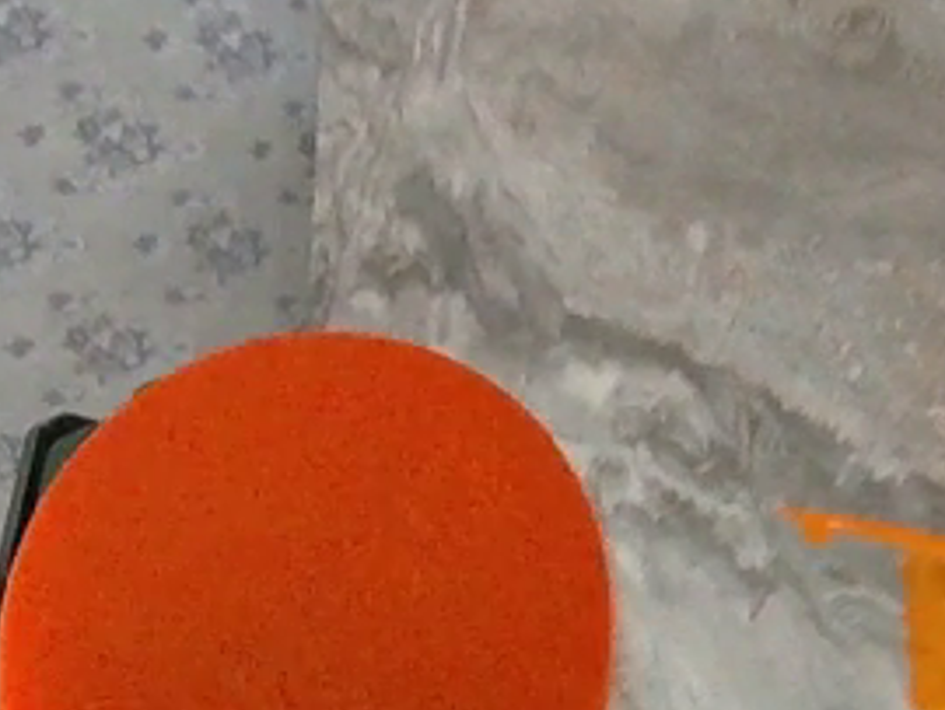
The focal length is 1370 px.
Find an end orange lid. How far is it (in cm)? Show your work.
Position in the image: (302, 631)
Edges: (3, 611), (611, 686)
Size in the image = √((611 - 3)² + (686 - 611)²) = 613 px
Actual size ≈ 4.8 cm
Distance from the camera = focal length × actual size / size in the image = 1370 × 4.8 / 613 = 10.7 cm
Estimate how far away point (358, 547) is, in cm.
10.9
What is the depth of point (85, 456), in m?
0.11
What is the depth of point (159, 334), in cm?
77.8
